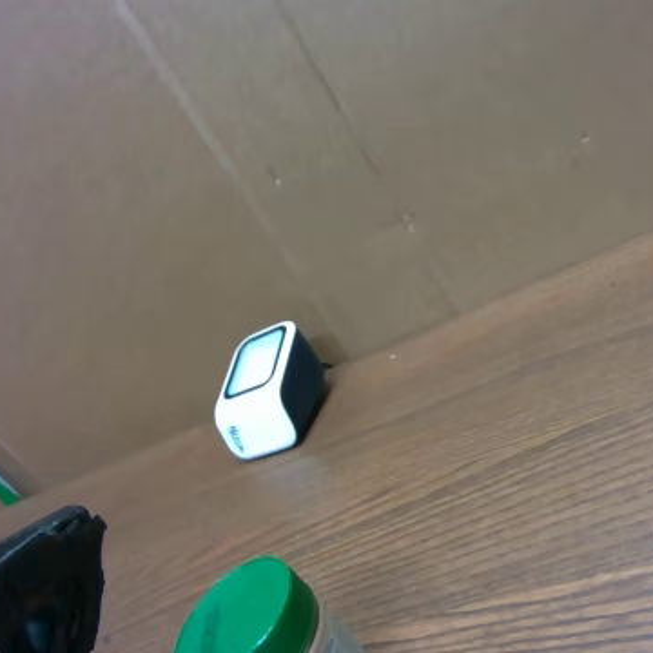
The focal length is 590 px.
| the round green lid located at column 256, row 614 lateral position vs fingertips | Left: 72 mm |
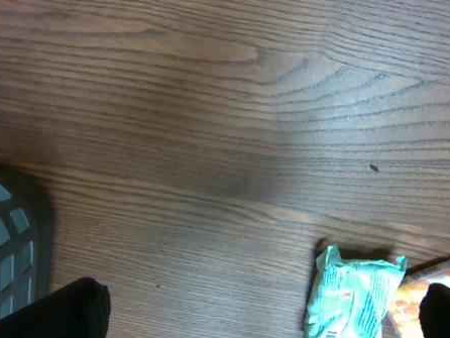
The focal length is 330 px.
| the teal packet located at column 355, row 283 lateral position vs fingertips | Right: 78 mm |
